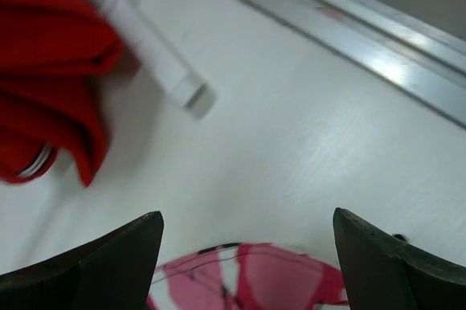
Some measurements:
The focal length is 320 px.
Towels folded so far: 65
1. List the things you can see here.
red cloth, pink patterned item, white bar, metal strips, pale surface, black gripper fingers
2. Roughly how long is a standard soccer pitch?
about 105 metres
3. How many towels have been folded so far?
65 towels have been folded so far.
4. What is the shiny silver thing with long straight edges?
It looks like a metal rail or track.
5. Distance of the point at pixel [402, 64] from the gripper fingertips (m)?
0.163 metres
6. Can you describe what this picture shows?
A blurry close view of a pale surface with some cloth, a white bar-like object and shiny metal strips, seen past two dark gripper fingers.
